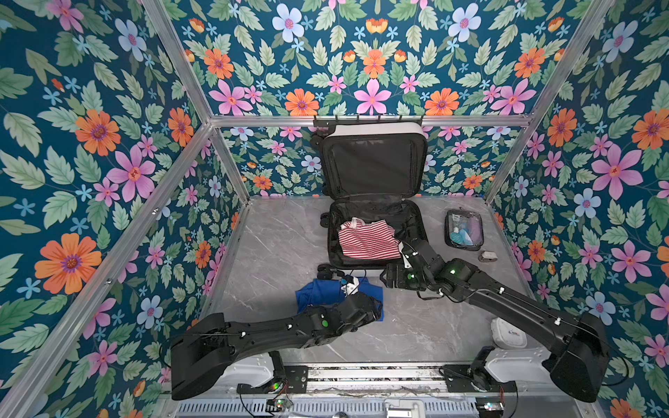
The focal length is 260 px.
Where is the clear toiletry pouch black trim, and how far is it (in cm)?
(463, 229), 109.5 cm
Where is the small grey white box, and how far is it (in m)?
(486, 256), 0.976 m
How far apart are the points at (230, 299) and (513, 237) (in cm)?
115.5
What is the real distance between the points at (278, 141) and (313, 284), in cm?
57.7
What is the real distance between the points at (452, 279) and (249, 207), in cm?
99.7
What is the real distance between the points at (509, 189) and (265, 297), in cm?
109.5
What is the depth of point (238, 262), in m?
1.007
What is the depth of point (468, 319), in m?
0.865
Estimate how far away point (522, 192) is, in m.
1.032
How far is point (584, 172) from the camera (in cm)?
75.3
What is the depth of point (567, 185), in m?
0.812
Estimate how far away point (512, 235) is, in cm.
109.7
